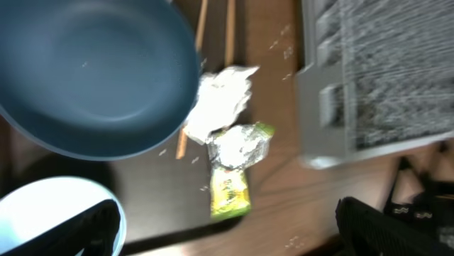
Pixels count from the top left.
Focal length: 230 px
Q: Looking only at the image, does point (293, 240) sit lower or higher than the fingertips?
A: lower
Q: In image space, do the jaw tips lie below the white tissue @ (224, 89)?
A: yes
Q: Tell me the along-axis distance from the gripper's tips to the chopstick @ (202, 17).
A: 0.293 m
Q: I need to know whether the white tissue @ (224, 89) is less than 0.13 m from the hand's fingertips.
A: no
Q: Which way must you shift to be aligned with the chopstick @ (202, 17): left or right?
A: left
